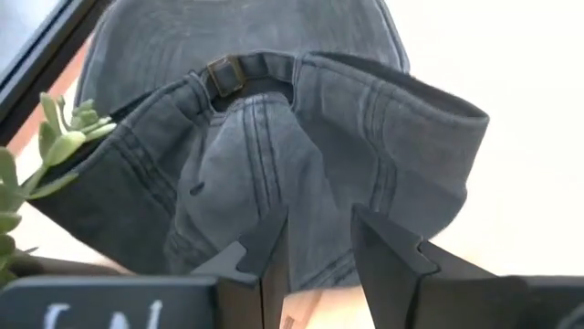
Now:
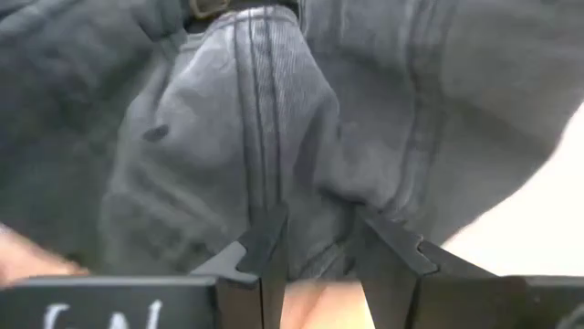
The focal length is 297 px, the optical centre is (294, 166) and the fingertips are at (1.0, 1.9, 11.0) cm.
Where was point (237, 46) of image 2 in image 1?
[245, 123]
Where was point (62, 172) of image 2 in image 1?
[139, 223]
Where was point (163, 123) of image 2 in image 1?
[202, 181]
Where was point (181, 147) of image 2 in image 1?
[212, 196]
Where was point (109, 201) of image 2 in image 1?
[170, 238]
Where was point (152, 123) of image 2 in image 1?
[196, 182]
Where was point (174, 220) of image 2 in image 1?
[210, 251]
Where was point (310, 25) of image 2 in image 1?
[301, 100]
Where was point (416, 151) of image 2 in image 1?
[380, 192]
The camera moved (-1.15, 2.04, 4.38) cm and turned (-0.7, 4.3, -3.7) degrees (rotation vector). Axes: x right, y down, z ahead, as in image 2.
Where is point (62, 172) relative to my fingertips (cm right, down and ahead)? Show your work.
Match in image 1: (139, 223)
Lens distortion: small
With the camera's turn undone = (139, 223) rotated by (0.7, -4.3, 3.7) degrees = (106, 210)
Parallax in x = 106 − 62 = 44 px
Pixels from centre = 106 − 294 = -188 px
Depth = (focal length × move right − pixels from centre × move ahead) / parallax = (297 × (-1.15) − (-188) × 4.38) / 44 = (-341.55 − (-823.44)) / 44 = 481.89 / 44 = 11.0 cm
Right of the camera ≈ -8.8 cm
Down from the camera ≈ 0.2 cm
Offset = (right, down, depth) − fingertips = (-8.8, 0.2, 11.0) − (1.0, 1.9, 11.0) = (-9.8, -1.7, 0.0) cm
Is that point where the fingertips would close? no
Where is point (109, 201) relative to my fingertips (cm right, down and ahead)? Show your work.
Match in image 1: (170, 238)
Lens distortion: small
With the camera's turn undone = (170, 238) rotated by (0.7, -4.3, 3.7) degrees = (139, 228)
Parallax in x = 139 − 109 = 30 px
Pixels from centre = 139 − 294 = -155 px
Depth = (focal length × move right − pixels from centre × move ahead) / parallax = (297 × (-1.15) − (-155) × 4.38) / 30 = (-341.55 − (-678.9)) / 30 = 337.35 / 30 = 11.2 cm
Right of the camera = (x − centre x) × depth / focal length = (109 − 294) × 11.2 / 297 = -7.0 cm
Down from the camera = (y − centre y) × depth / focal length = (201 − 166) × 11.2 / 297 = 1.3 cm
Offset = (right, down, depth) − fingertips = (-7.0, 1.3, 11.2) − (1.0, 1.9, 11.0) = (-8.0, -0.6, 0.2) cm
Is that point where the fingertips would close? no
